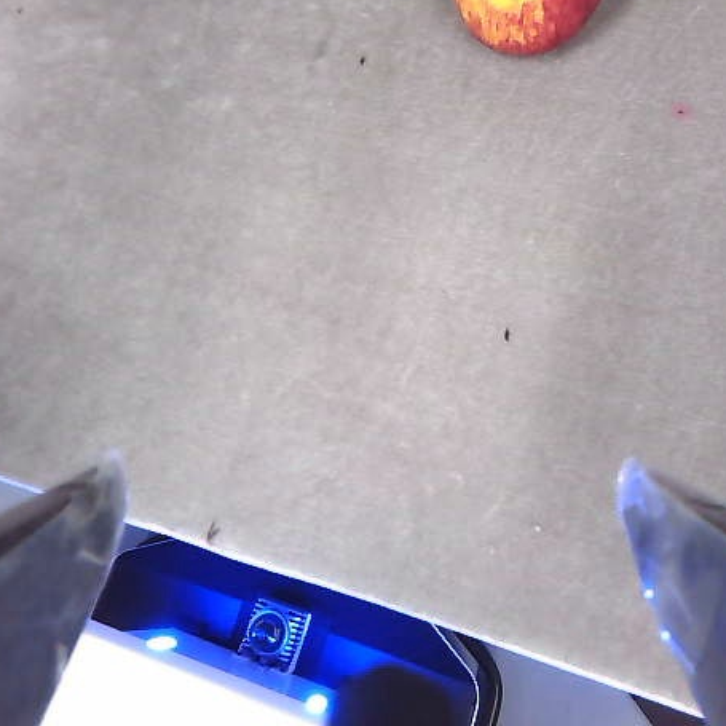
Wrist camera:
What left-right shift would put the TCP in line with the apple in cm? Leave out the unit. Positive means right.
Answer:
6.2
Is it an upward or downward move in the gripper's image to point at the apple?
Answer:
up
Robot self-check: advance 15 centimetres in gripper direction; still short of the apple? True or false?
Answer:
True
